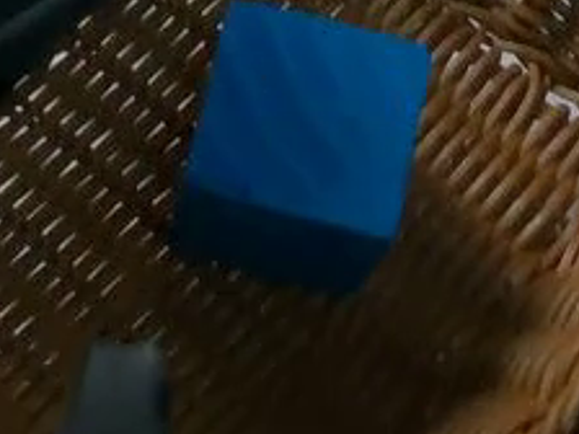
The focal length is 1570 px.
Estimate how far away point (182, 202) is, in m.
0.390
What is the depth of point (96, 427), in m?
0.100
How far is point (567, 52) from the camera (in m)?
0.459
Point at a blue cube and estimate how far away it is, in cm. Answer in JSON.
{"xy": [306, 140], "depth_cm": 38.0}
